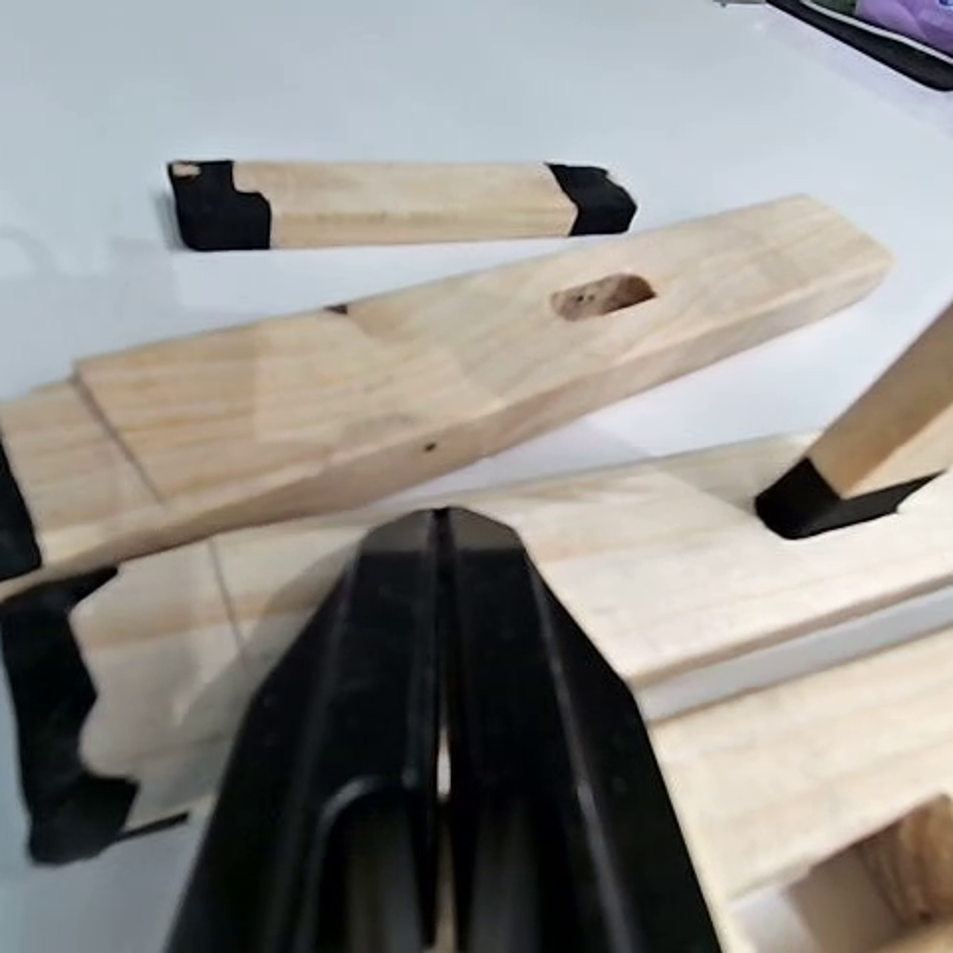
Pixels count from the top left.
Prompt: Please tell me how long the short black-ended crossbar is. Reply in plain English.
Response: Somewhere around 13.7 centimeters.

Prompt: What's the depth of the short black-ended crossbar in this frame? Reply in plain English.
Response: I'd say 16.8 centimeters.

